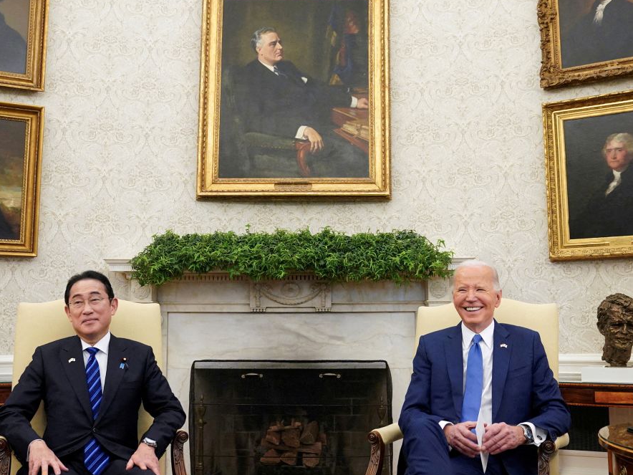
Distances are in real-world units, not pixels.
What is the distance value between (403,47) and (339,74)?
57cm

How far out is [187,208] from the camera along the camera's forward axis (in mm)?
5371

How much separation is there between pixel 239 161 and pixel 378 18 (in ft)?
5.19

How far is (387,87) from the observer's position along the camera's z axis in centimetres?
542

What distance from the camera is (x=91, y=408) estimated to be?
124 inches

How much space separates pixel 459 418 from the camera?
10.4ft

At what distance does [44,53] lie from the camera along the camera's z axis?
17.2 feet

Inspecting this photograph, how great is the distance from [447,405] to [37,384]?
6.18ft

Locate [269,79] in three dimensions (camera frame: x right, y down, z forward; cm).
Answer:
(-37, -126, 550)

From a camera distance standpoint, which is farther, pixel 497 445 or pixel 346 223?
pixel 346 223

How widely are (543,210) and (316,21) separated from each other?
231 cm

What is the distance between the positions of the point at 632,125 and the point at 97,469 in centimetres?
420

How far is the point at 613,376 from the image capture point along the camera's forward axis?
177 inches

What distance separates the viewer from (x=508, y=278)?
527 cm

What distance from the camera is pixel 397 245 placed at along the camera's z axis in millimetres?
4995

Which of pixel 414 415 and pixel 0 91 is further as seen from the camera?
pixel 0 91

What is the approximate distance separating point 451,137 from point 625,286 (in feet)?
5.42

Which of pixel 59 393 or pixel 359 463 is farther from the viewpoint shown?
pixel 359 463

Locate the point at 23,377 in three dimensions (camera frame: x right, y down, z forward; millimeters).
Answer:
(-1365, 650, 3208)

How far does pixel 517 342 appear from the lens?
3293 mm

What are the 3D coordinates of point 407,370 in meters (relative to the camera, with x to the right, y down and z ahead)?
(0.66, 0.97, 5.14)
